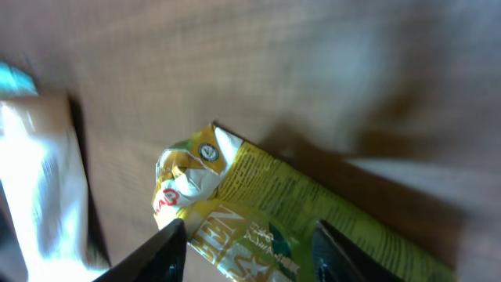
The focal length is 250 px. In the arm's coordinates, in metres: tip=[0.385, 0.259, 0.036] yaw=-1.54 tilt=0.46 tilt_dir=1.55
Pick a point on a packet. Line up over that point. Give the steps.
Packet: at (251, 206)
Where the gripper would land: (254, 223)
Gap right in the image ≈ -0.005 m
Gap up in the image ≈ 0.001 m
Image right, in the arm's axes = (cos(yaw), sin(yaw)) = (cos(-1.54), sin(-1.54)) = (0.031, -1.000)
Image up, in the arm's axes = (-sin(yaw), cos(yaw)) = (1.000, 0.031)
Move = gap right · image right + gap up · image up = -0.005 · (0.031, -1.000) + 0.001 · (1.000, 0.031) = (0.001, 0.005) m
Goal = tip + move = (0.385, 0.259) + (0.001, 0.005) = (0.386, 0.264) m
Length of the move = √(0.001² + 0.005²) = 0.005 m
Already lined up (within 0.02 m)? 0.005 < 0.02, so yes
